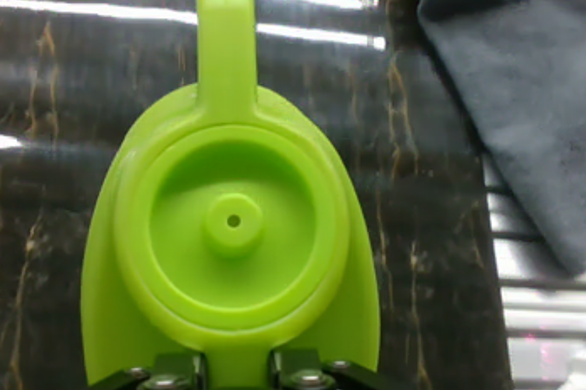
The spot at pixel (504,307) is 0.0 cm above the table.
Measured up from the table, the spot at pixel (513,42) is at 1.6 cm.
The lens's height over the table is 55.5 cm.
